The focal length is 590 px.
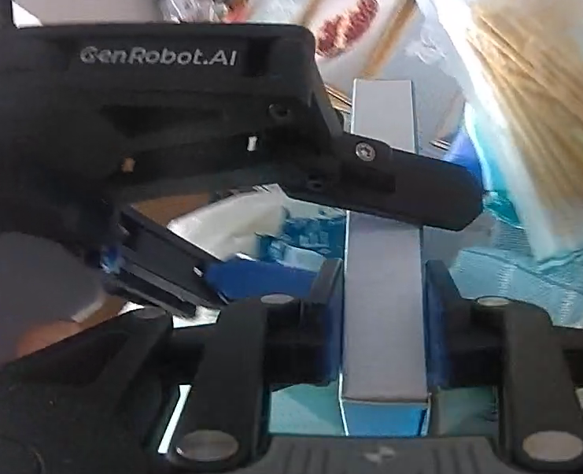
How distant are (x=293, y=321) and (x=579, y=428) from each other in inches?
2.07

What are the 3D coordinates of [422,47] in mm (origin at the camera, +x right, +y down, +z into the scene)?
(78, -114, 336)

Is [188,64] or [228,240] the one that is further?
[228,240]

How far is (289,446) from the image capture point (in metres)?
0.063

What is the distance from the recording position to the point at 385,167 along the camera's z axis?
0.136 m

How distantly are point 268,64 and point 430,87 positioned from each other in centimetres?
23.3

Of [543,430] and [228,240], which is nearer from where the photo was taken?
[543,430]

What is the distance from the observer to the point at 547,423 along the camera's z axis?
6.2 cm

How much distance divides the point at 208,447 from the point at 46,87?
68mm

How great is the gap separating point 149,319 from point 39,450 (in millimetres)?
36

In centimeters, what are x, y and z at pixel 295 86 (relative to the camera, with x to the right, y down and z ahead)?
(0.0, -2.7, 10.5)

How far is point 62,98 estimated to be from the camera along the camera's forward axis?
0.325 feet

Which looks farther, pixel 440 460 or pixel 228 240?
pixel 228 240

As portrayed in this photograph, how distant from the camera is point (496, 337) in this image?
0.298ft

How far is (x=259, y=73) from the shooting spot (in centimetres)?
10.4

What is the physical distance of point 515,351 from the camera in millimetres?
78

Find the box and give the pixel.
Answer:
(382, 254)

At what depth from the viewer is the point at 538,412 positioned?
6.3 cm
